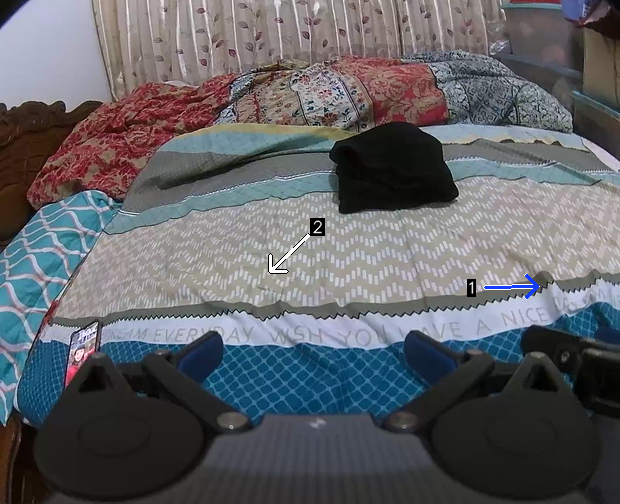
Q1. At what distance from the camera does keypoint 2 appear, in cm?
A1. 38.3

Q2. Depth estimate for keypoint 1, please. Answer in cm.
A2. 26.6

